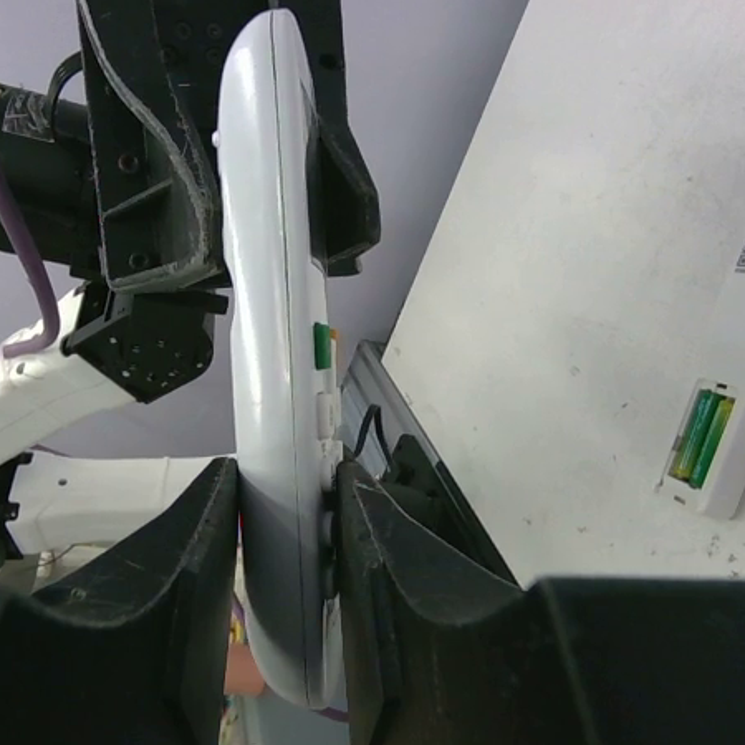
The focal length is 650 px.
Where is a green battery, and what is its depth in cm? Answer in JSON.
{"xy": [706, 406], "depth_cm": 31.0}
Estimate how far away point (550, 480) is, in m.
0.432
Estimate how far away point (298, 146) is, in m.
0.129
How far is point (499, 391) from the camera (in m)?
0.510
